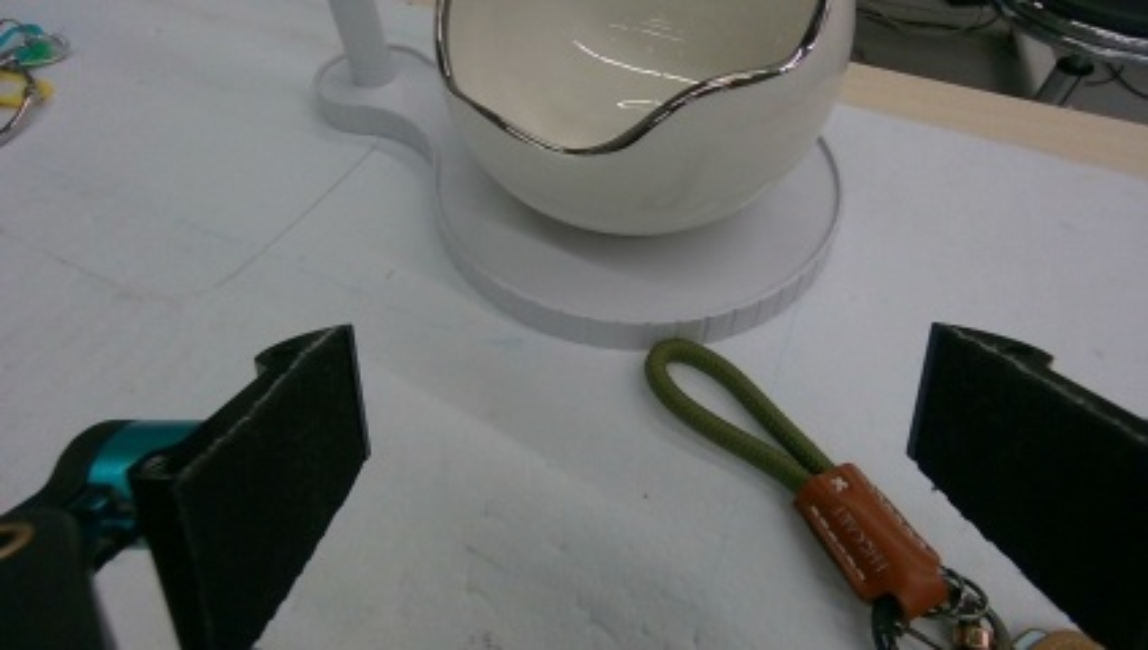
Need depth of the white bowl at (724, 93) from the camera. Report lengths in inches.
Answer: 5.8 in
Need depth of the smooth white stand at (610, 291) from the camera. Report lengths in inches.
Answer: 8.1 in
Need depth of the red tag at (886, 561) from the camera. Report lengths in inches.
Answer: 5.9 in
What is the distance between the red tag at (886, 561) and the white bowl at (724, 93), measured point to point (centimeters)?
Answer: 12.5 cm
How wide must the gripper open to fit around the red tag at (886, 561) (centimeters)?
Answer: 2.2 cm
